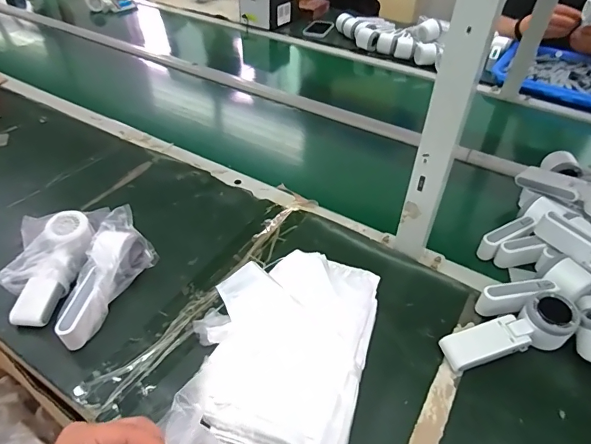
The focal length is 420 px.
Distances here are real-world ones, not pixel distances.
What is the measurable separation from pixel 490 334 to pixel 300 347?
9.21 inches

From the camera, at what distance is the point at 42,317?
52.8cm

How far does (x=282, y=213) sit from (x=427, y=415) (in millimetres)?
366

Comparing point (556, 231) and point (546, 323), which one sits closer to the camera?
point (546, 323)

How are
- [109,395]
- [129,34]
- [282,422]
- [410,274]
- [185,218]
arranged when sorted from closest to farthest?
[282,422] < [109,395] < [410,274] < [185,218] < [129,34]

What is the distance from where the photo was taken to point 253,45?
4.569 feet

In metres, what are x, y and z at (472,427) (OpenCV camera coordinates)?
(0.193, 0.223, 0.451)

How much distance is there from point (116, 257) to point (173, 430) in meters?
0.298

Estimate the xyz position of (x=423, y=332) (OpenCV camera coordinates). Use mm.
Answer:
(166, 144, 538)

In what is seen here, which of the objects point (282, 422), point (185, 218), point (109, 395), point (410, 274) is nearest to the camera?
point (282, 422)

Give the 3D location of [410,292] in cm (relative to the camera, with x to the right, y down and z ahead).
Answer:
(16.1, 9.8, 57.9)

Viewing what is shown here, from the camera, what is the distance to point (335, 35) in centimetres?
138.4

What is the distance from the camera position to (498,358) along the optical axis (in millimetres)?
496

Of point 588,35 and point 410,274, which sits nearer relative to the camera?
point 410,274

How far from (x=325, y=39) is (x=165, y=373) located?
1.186 m

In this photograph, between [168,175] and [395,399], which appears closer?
[395,399]

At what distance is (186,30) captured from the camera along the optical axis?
2.004 metres

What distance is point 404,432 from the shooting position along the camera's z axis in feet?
1.472

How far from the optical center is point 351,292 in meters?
0.534

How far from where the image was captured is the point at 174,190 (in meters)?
0.743

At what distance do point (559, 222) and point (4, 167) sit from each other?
37.25 inches

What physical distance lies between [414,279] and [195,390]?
1.102ft

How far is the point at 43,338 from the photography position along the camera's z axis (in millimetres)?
522
